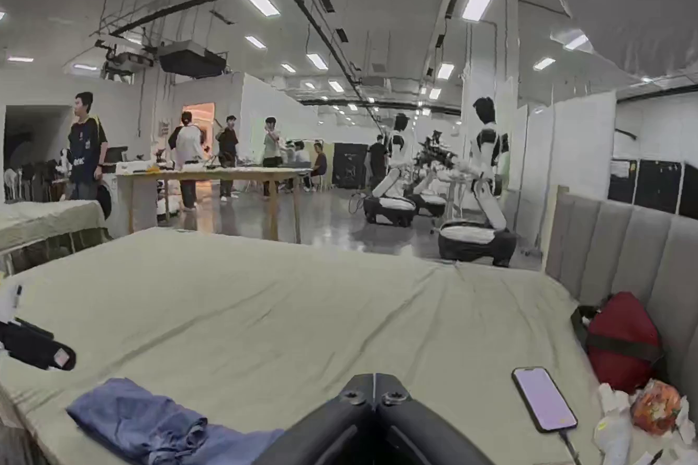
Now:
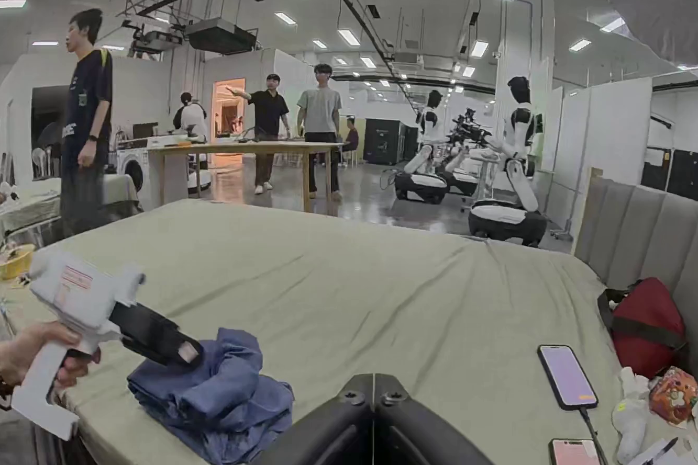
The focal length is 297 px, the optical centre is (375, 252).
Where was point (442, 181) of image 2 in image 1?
[410, 203]
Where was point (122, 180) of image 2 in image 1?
[91, 206]
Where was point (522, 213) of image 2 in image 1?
[491, 232]
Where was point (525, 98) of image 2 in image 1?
[491, 118]
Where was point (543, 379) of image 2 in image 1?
[519, 403]
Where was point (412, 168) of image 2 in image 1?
[380, 191]
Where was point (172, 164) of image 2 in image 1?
[141, 190]
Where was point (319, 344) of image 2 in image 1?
[289, 379]
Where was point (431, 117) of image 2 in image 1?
[398, 140]
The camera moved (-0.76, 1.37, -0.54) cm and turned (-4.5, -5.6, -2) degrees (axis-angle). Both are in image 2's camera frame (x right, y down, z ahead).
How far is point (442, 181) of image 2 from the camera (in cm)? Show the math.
In image 1: (410, 203)
Lens distortion: small
With the camera's turn undone = (410, 203) rotated by (4.5, 5.6, 2) degrees = (443, 179)
Parallax in y = 179 - 181 = -2 px, too small to triangulate
Depth by eye ≈ 388.5 cm
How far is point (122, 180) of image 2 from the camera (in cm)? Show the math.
In image 1: (91, 206)
Lens distortion: too large to triangulate
Depth by eye ≈ 165.6 cm
